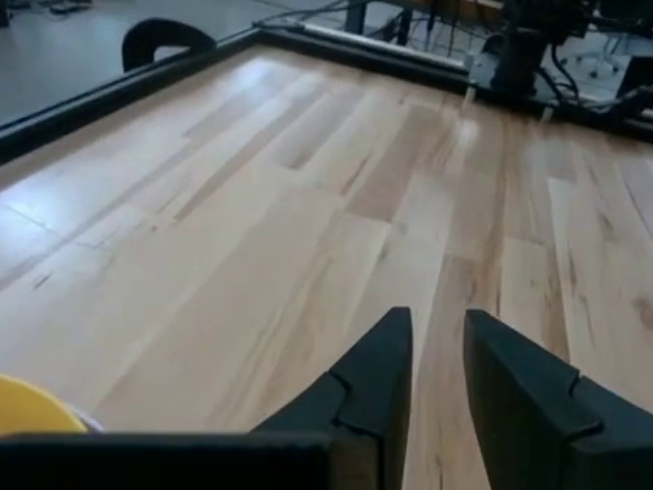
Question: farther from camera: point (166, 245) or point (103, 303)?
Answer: Point (166, 245) is farther.

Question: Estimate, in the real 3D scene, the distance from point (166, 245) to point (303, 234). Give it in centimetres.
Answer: approx 8.4 cm

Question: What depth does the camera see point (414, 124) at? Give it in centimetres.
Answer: Its depth is about 52.2 cm.

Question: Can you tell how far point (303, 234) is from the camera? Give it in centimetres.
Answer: Maybe 34.2 cm.

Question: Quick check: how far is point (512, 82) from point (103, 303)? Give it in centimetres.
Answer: It comes to 57.0 cm.

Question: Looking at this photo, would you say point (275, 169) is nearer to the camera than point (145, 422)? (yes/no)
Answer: No

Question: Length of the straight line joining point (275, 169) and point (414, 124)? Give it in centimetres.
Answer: My estimate is 18.6 cm.

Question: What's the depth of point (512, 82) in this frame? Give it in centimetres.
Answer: Roughly 64.2 cm.

